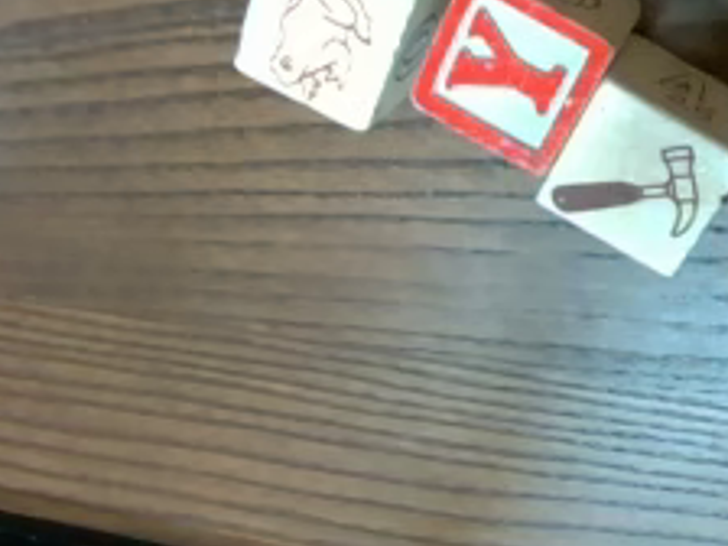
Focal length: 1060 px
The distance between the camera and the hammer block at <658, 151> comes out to 7.4 in.
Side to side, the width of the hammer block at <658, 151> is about 1.1 in.
